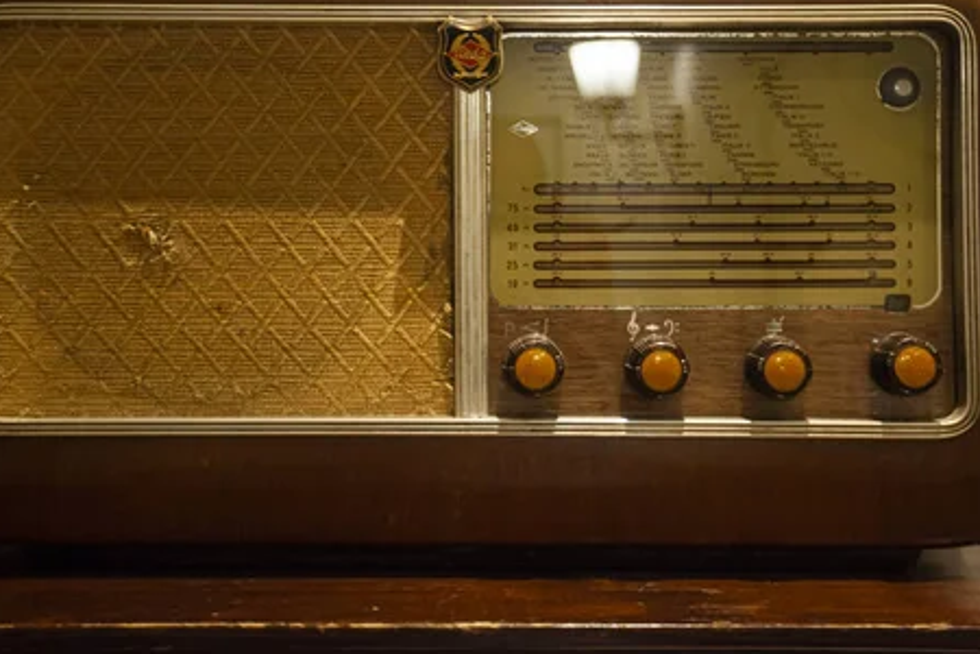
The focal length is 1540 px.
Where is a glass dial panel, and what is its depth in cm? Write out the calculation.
Pixel: (717, 171)
Endpoints: (495, 175), (939, 166)
Size in pixels = sqrt((939 - 495)^2 + (175 - 166)^2) = 444 px
Physical size ≈ 20.6 cm
Depth = focal length * physical size / size in pixels = 1540 * 20.6 / 444 = 71.5 cm
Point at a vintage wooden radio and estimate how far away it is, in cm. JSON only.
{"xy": [473, 234], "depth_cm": 70.7}
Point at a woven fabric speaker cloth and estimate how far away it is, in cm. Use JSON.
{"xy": [212, 221], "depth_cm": 71.2}
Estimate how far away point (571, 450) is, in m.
0.700
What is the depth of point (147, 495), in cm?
69.8
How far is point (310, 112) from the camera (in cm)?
71.3
